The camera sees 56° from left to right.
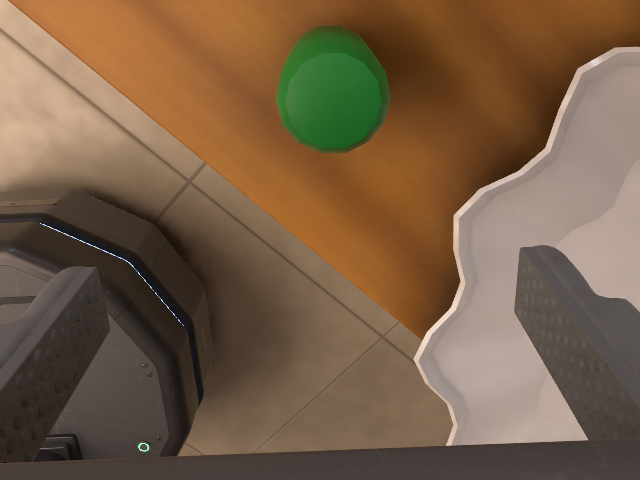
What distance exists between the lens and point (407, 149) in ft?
0.738

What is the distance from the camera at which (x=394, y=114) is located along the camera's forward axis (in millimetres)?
220

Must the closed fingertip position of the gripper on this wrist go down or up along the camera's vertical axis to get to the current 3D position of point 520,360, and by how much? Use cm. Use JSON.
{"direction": "down", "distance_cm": 3.7}

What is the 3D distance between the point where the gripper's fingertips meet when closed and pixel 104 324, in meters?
0.055

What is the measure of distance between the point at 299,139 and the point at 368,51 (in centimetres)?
3.0

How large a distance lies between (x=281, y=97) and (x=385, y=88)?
0.029 meters

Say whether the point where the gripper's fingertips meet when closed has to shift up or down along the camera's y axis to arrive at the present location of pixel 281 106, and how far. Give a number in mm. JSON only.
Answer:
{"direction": "up", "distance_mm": 50}

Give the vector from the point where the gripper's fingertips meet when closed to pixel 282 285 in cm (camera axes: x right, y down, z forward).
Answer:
(-6.4, 6.8, 92.0)

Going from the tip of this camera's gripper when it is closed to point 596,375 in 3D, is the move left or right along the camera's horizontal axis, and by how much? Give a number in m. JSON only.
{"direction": "right", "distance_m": 0.055}

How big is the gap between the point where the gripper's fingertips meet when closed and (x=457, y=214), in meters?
0.074

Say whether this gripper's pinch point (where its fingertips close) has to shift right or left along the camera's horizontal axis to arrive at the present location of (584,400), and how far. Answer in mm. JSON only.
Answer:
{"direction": "right", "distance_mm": 55}

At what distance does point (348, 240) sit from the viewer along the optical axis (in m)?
0.240

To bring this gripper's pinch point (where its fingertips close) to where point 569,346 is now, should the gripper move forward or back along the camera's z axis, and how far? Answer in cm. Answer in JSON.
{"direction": "back", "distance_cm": 3.8}

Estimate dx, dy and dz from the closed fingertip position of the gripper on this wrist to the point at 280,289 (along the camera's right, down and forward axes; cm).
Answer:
(-6.8, 7.6, 92.3)

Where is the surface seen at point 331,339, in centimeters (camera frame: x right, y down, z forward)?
(2.1, 18.6, 112.8)

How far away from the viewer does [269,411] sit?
119.5cm

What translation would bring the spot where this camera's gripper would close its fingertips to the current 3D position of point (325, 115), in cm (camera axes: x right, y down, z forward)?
(0.4, -4.7, 0.0)

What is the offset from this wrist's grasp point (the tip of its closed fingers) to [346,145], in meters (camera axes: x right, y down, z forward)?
(0.010, -0.040, 0.005)

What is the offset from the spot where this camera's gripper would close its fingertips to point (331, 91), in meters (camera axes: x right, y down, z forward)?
(0.006, -0.053, -0.002)

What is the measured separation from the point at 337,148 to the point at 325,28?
0.168ft
